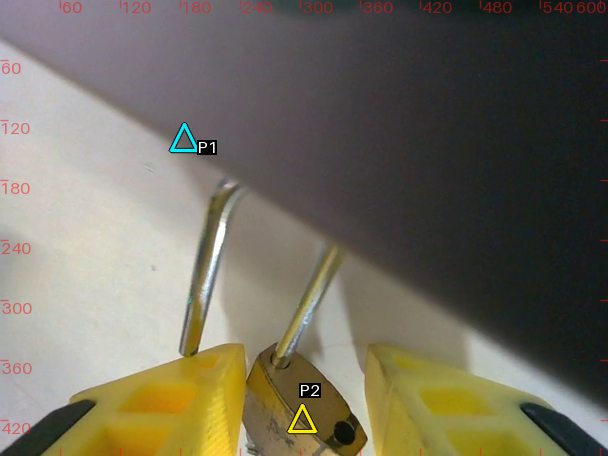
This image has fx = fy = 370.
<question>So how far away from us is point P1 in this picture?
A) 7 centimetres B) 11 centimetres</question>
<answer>B</answer>
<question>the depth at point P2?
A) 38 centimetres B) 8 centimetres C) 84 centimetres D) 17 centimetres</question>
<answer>B</answer>
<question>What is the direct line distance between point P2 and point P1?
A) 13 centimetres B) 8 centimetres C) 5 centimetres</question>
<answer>B</answer>
